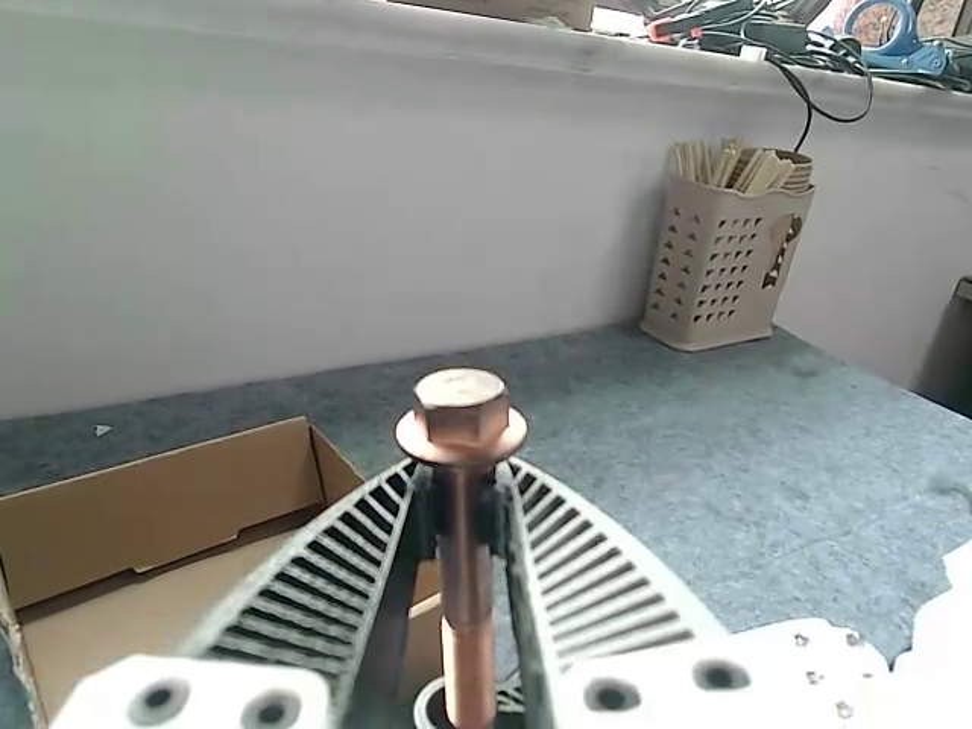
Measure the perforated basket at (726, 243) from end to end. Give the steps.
True span ≈ 15.5 cm
Edge pixels: (706, 349), (740, 194)
Span in the image = √((740 - 706)² + (349 - 194)²) = 159 px
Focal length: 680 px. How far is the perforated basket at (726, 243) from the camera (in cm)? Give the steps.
Distance from the camera = focal length × true span / span in the image = 680 × 15.5 / 159 = 66.3 cm
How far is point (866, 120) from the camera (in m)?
0.757
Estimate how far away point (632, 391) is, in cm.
58.8
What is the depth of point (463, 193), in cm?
55.3
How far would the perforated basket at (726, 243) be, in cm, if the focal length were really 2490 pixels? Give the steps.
Distance from the camera = focal length × true span / span in the image = 2490 × 15.5 / 159 = 242.7 cm
